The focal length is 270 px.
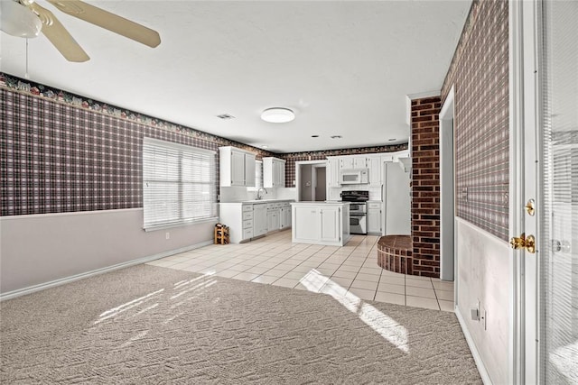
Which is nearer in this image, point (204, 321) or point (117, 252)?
point (204, 321)

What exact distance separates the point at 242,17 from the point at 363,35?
3.21 feet

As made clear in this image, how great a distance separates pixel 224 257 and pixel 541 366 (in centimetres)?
422

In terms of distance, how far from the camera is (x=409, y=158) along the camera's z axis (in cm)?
373

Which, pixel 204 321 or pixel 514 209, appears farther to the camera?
pixel 204 321

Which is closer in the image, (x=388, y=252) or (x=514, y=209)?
(x=514, y=209)

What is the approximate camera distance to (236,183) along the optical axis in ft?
20.1

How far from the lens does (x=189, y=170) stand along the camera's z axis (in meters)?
5.38

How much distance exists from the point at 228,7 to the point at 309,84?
1.46 m

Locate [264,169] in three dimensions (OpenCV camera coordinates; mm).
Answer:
(-722, -683, 7875)

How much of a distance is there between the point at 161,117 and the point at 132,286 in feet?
9.17

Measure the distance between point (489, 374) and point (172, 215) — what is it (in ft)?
15.6

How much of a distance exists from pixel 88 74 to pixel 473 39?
359 centimetres

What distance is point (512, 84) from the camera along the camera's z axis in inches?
44.5

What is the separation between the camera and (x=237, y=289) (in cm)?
308

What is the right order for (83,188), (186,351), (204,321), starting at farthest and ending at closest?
1. (83,188)
2. (204,321)
3. (186,351)

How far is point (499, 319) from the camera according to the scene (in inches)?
52.6

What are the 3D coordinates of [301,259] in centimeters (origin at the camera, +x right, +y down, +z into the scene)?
(20, 110, 445)

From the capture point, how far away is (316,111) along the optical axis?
4.23m

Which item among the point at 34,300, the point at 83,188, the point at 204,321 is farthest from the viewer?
the point at 83,188

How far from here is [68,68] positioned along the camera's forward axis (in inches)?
111

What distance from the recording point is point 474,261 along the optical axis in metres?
1.79

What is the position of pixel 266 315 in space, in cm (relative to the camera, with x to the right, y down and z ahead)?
(-20, 111, 244)
